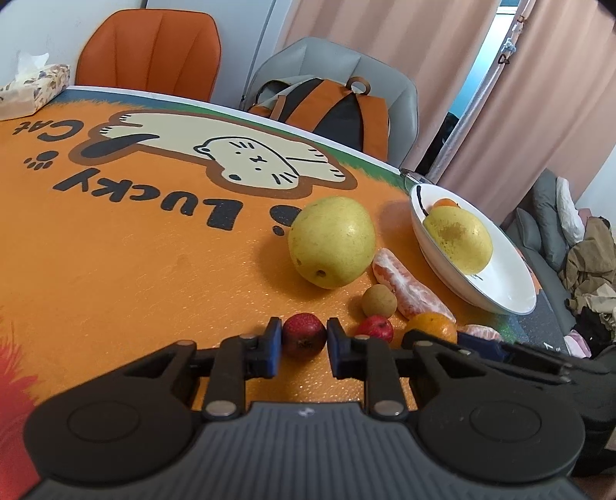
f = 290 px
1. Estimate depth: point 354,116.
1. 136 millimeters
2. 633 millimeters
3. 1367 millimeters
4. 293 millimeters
2. 633 millimeters
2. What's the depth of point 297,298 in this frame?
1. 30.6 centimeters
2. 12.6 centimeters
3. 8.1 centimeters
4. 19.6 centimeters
4. 19.6 centimeters
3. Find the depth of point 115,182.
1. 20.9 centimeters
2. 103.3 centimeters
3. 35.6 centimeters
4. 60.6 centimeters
1. 20.9 centimeters
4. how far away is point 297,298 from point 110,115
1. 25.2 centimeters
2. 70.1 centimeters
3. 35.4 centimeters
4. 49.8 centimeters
3. 35.4 centimeters
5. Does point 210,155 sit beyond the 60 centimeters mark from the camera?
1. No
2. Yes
1. No
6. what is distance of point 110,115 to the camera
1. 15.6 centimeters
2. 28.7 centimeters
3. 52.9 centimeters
2. 28.7 centimeters
